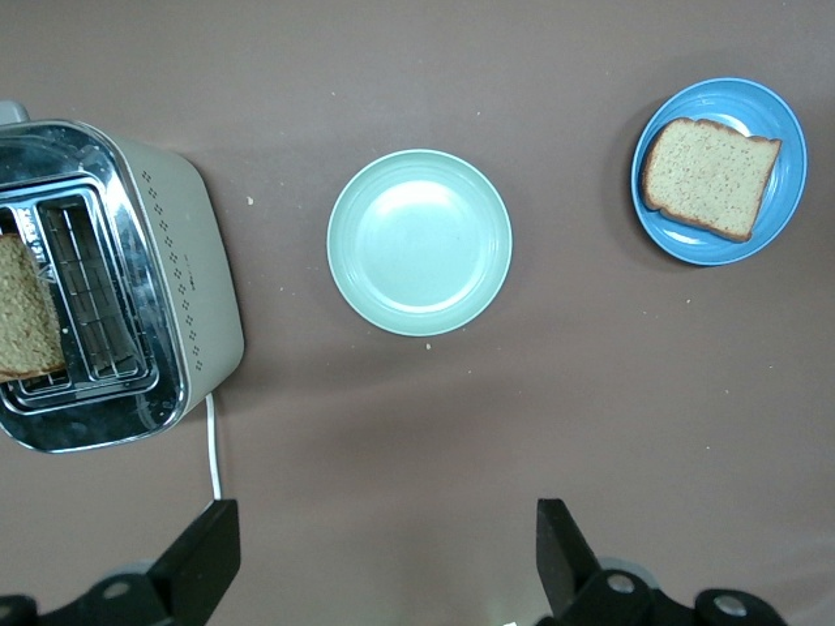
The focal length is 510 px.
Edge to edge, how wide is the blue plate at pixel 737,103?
Approximately 196 millimeters.
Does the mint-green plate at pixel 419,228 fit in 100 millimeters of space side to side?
no
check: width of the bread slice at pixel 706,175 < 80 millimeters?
no
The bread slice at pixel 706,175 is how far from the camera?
About 550 millimeters from the camera.
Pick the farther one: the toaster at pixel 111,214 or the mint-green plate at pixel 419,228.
The mint-green plate lies farther out.
